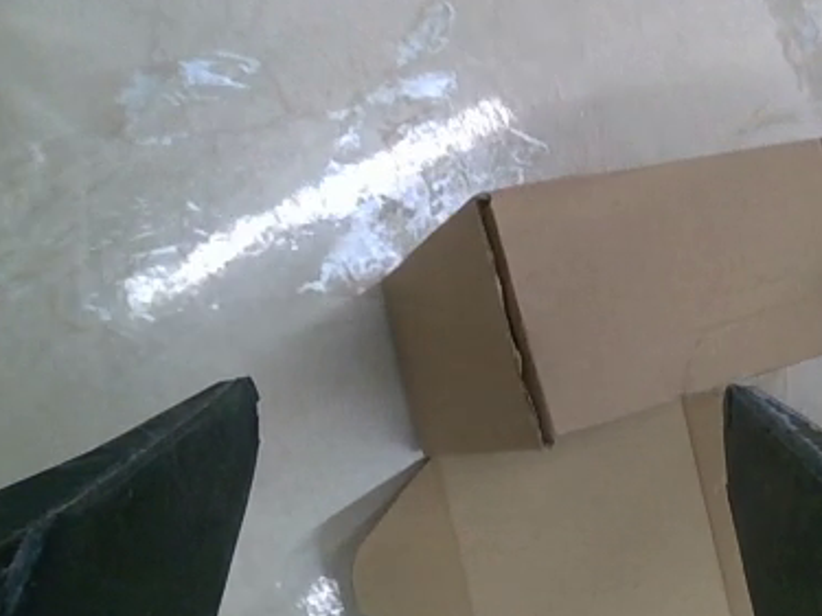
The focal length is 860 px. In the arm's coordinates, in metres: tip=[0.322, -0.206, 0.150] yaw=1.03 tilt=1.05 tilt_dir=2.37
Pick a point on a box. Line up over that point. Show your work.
Box: pixel (551, 579)
Spot straight below the gripper: (340, 398)
Error right in the image ≈ 0.076 m
Error up in the image ≈ -0.062 m
Image right, in the arm's axes = (cos(yaw), sin(yaw)) = (cos(1.03), sin(1.03)) = (0.515, 0.857)
Image up, in the arm's axes = (-sin(yaw), cos(yaw)) = (-0.857, 0.515)
Move = error right · image right + error up · image up = 0.076 · (0.515, 0.857) + (-0.062) · (-0.857, 0.515) = (0.092, 0.033) m
Target = tip + move = (0.322, -0.206) + (0.092, 0.033) = (0.414, -0.173) m
Distance to move = √(0.092² + 0.033²) = 0.098 m
Already lined up (within 0.02 m)? 0.098 ≥ 0.02, so no
